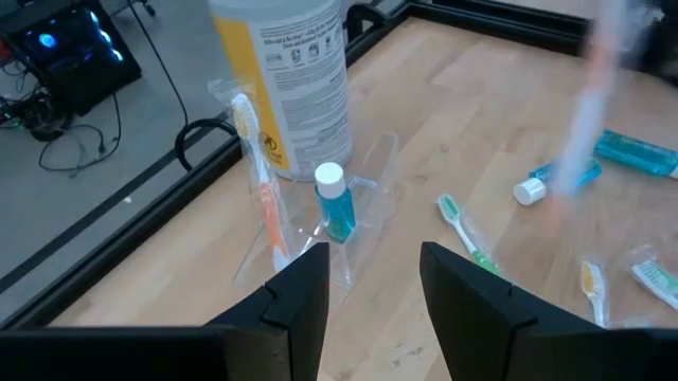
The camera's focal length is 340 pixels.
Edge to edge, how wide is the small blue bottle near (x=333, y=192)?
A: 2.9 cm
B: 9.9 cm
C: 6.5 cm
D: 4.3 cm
A
